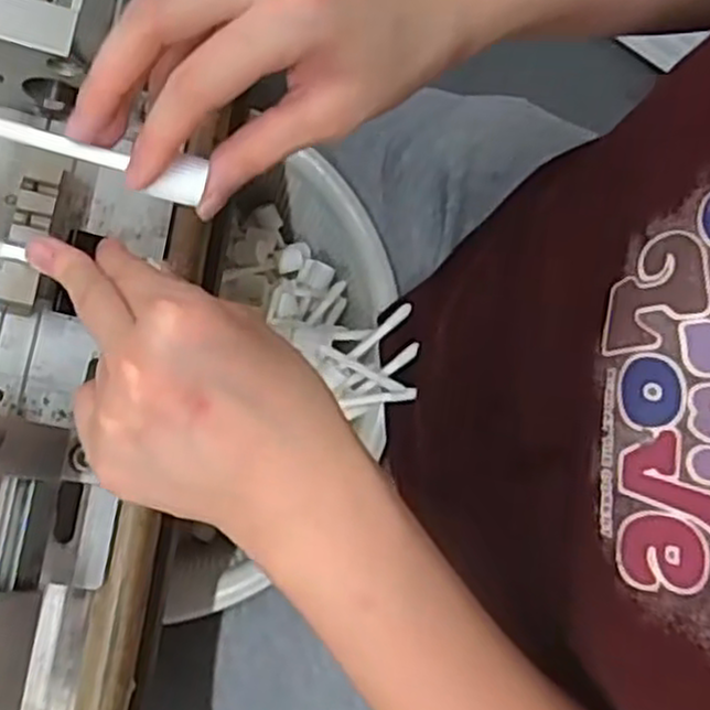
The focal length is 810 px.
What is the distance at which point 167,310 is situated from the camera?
24.8cm

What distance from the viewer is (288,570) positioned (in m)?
0.272

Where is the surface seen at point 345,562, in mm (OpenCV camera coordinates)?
(-6, 63, 268)

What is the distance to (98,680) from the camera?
34.4cm

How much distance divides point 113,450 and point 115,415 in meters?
0.013

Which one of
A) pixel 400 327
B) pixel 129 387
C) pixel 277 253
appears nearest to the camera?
pixel 129 387

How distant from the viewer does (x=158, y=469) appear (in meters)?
0.256

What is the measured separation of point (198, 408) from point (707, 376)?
0.145 meters

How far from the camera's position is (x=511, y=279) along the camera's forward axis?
0.370m

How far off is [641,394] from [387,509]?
84 millimetres

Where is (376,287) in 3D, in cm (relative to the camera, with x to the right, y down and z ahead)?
(1.1, -4.9, 57.3)

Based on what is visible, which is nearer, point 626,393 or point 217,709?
point 626,393

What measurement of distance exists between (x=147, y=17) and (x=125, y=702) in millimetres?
279

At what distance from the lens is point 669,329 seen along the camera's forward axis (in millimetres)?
259

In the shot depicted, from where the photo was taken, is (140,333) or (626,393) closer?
(140,333)

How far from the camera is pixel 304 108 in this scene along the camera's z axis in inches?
10.52

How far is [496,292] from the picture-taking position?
1.236 ft

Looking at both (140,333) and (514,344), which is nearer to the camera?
(140,333)

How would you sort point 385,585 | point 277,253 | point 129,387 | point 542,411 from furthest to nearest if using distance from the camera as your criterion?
point 277,253 > point 542,411 > point 385,585 > point 129,387

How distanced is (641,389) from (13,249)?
228 mm

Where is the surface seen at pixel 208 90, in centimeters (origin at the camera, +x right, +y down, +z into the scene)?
(-4.6, -8.3, 24.2)

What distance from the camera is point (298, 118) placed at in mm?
269

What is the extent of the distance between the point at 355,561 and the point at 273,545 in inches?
1.02
